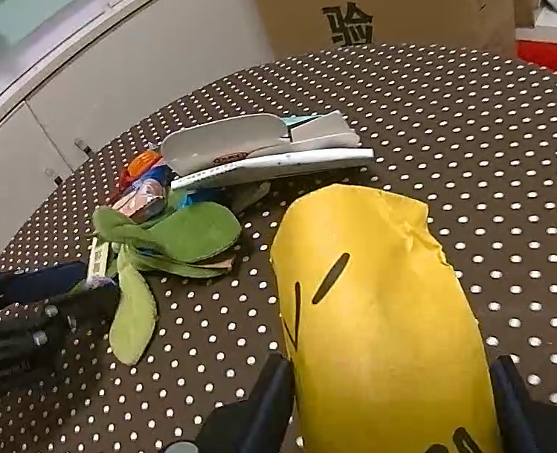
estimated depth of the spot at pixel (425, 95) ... 11.3in
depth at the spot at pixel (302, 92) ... 13.9in
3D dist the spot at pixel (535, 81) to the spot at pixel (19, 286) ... 14.1in
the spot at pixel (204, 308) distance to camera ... 9.1in
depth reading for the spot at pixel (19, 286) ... 10.0in
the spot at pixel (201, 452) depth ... 3.1in
